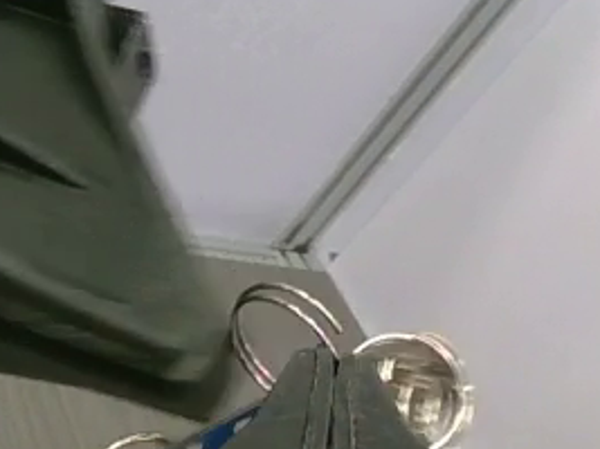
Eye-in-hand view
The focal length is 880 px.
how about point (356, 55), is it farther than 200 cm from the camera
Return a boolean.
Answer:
false
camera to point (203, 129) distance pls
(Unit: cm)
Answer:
87.2 cm
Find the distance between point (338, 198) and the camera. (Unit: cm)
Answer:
101.8 cm
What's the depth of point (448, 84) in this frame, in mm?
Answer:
936 mm
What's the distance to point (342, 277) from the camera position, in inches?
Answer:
40.5 in
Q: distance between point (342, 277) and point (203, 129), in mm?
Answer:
263 mm
